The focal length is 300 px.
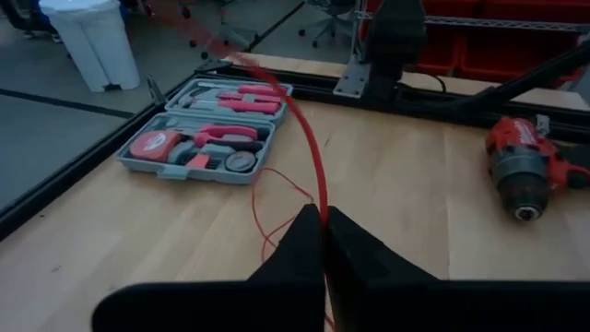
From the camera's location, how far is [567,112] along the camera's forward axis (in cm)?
47.8

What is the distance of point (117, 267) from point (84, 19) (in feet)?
7.586

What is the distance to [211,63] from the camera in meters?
0.644

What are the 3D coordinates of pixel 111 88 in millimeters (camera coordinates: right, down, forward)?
(-1473, -638, 2345)

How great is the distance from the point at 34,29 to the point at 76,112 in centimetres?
190.3

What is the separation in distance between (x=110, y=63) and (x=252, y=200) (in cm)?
240.4

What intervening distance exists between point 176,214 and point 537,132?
1.521ft

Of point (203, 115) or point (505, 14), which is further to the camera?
point (505, 14)

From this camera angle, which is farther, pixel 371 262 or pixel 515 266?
pixel 515 266

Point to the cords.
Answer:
(316, 155)

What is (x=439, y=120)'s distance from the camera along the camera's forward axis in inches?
19.61

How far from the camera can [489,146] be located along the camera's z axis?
15.78 inches

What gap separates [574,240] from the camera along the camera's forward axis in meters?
0.320

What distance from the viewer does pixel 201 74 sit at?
24.12 inches

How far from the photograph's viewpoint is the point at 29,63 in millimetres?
2757

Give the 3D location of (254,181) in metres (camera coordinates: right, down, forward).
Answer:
(-0.055, 0.017, 0.393)

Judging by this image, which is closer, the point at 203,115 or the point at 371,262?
the point at 371,262

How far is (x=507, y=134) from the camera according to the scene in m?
0.380
